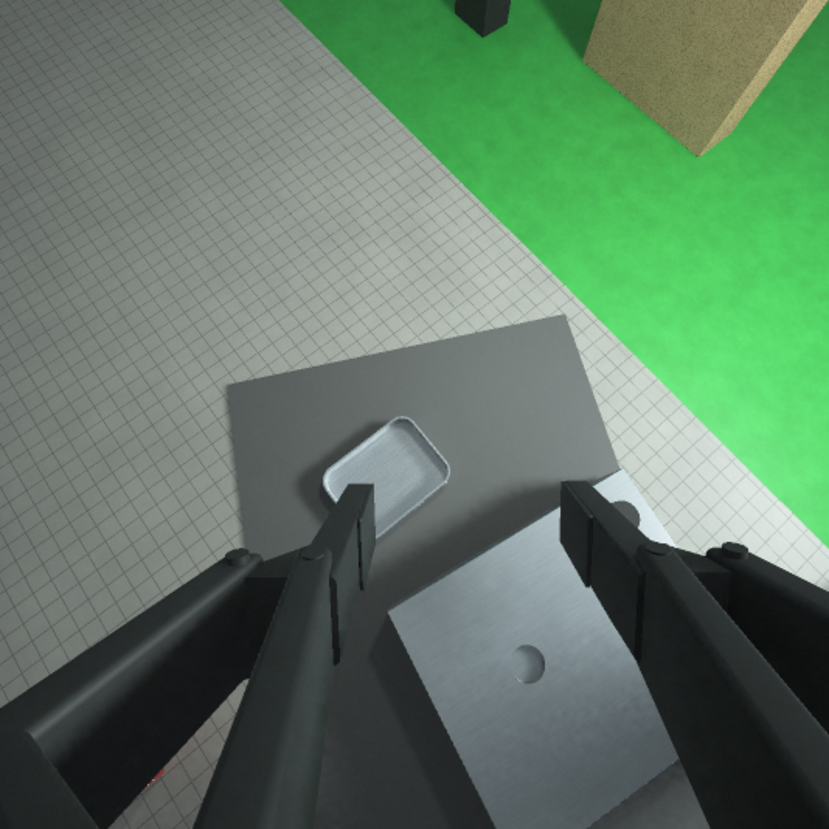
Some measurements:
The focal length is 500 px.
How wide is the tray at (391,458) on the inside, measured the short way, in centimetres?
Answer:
6.8
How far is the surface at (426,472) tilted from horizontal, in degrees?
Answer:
0
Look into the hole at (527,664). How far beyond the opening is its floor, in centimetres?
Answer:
0.7
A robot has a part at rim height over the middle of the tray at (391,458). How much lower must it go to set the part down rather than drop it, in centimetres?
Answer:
1.4
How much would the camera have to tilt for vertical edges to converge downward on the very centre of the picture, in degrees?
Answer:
16
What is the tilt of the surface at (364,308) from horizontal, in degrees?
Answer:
0
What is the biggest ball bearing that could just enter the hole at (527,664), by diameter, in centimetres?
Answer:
2.4
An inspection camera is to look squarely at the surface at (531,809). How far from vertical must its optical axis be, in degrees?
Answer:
0
